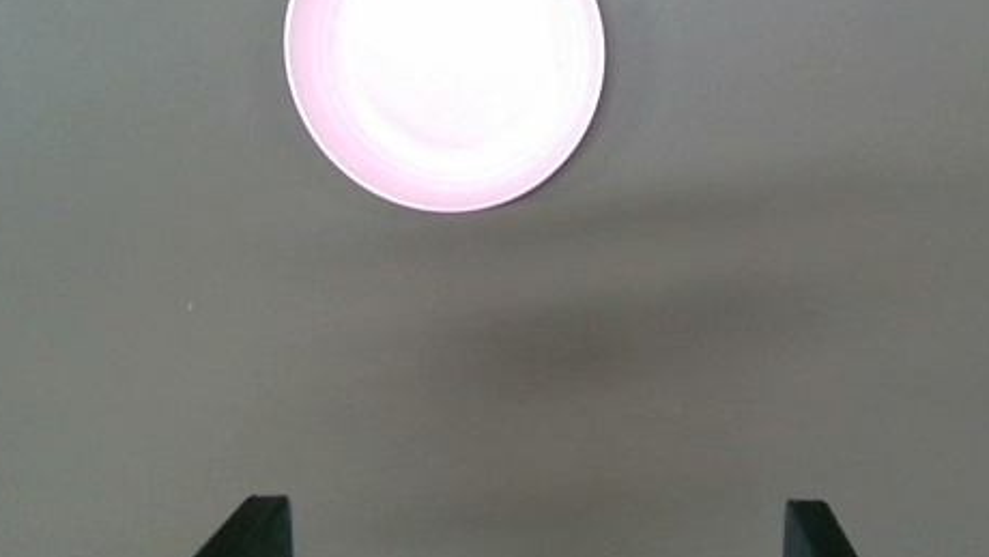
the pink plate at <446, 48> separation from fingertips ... 15.7 in.
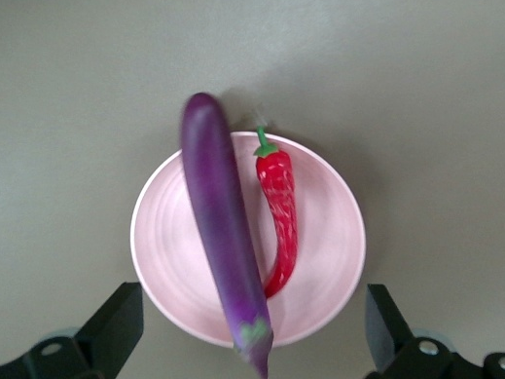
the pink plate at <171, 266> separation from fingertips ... 7.4 in.
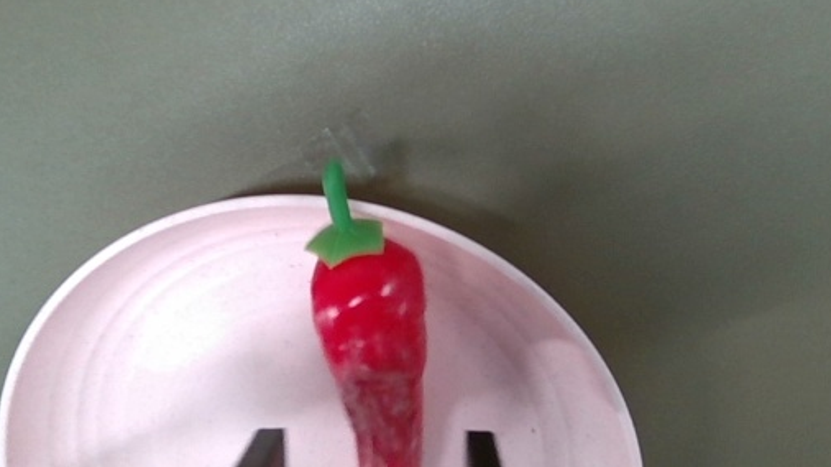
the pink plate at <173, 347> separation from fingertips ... 2.9 in.
